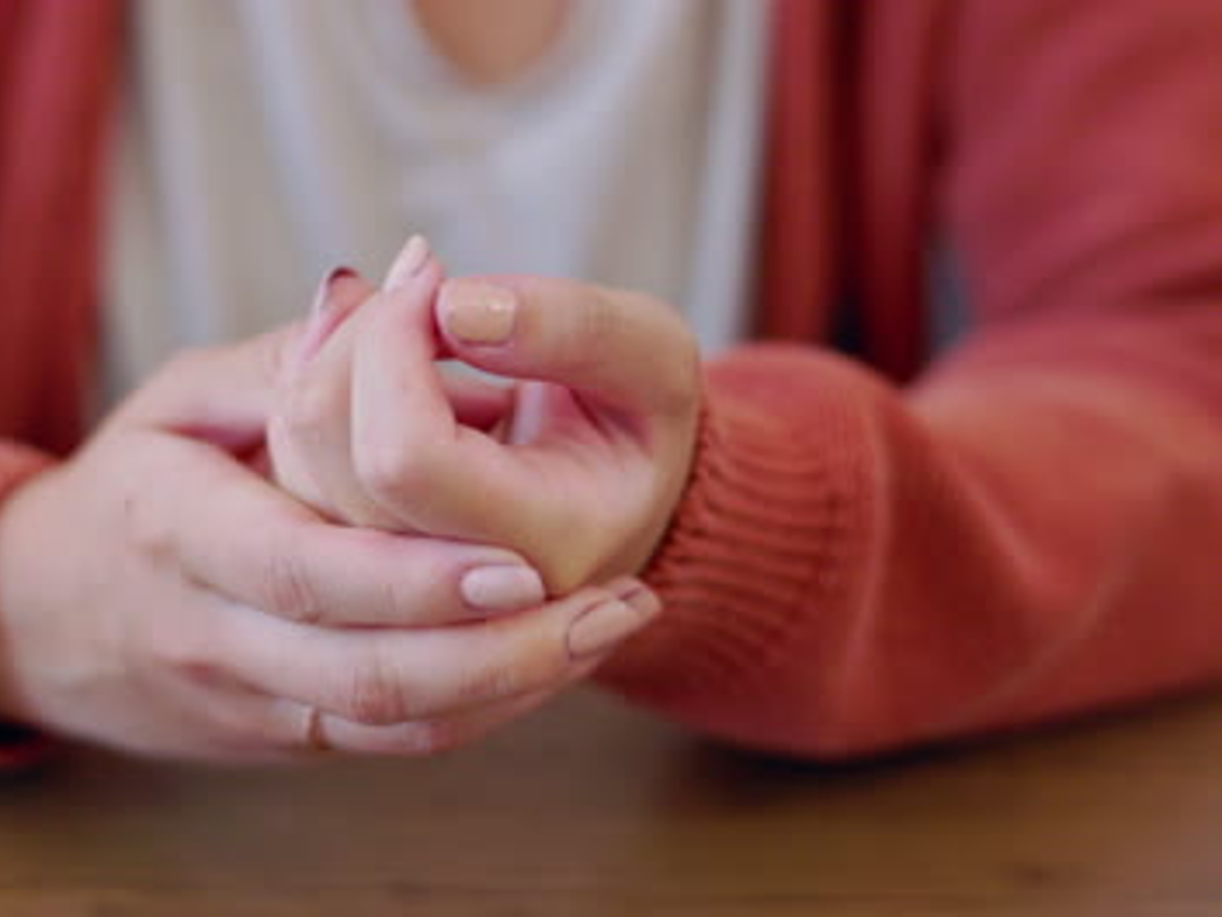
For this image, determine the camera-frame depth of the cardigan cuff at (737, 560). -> 0.52 metres
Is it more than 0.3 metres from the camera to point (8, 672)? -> yes
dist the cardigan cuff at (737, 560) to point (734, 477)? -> 0.02 metres
